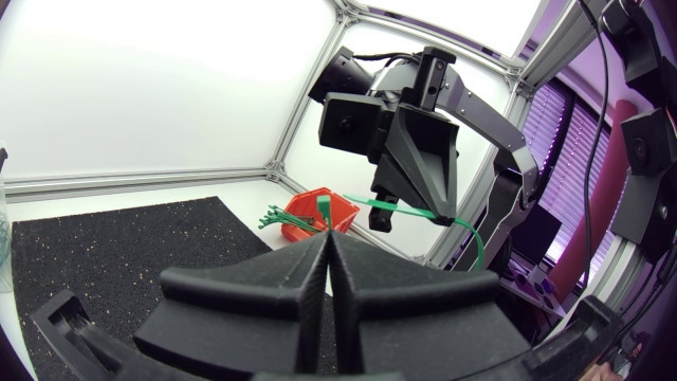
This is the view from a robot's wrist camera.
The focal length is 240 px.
> The spot at (293, 15) nearer to the lens than the spot at (405, 67)? Return JSON.
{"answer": false}
> is the spot at (525, 85) nearer to camera compared to the spot at (423, 132)
Return JSON.
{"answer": false}
> From the viewpoint of this shot, is the spot at (230, 195) under 140 cm away? Return JSON.
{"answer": true}
> Does the spot at (363, 97) appear deeper in the image than the spot at (481, 62)? Return JSON.
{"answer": false}
> Distance of the spot at (405, 67) relative to the spot at (423, 132), in cm? A rough figure will do. Return JSON.
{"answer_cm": 11}
